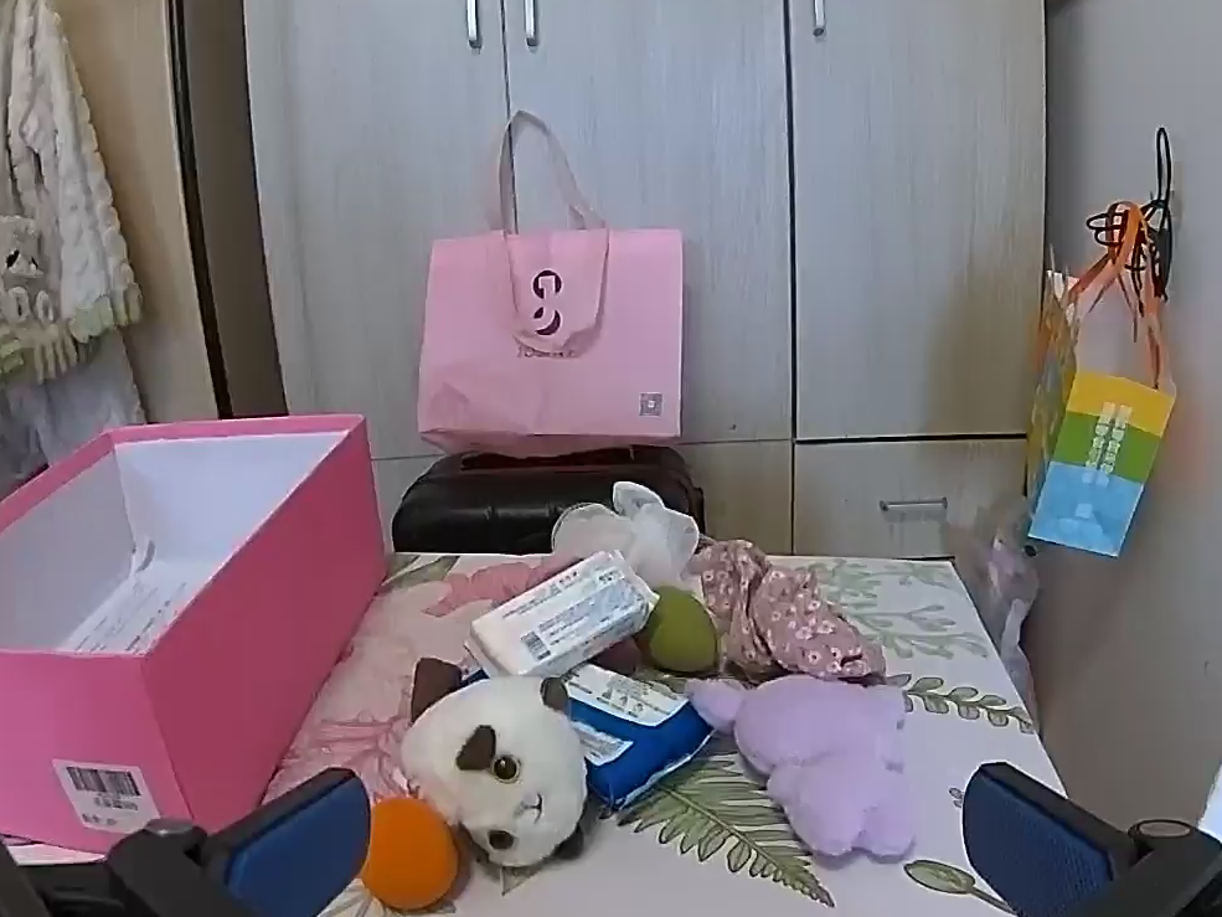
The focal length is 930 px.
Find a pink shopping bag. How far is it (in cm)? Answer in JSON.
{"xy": [548, 334], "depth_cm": 105.9}
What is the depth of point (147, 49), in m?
1.057
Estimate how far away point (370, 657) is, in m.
0.505
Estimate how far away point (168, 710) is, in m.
0.318
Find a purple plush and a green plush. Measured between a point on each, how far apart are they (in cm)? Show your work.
Purple plush: pixel (824, 742), depth ~ 37.3 cm
Green plush: pixel (680, 637), depth ~ 47.0 cm
Difference across the image ~ 6.8 cm
Depth difference = 47.0 - 37.3 = 9.7 cm
Total distance = sqrt(difference across the image**2 + depth difference**2) = sqrt(6.8**2 + 9.7**2) = 11.8 cm
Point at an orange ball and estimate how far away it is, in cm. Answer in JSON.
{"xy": [411, 849], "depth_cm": 32.6}
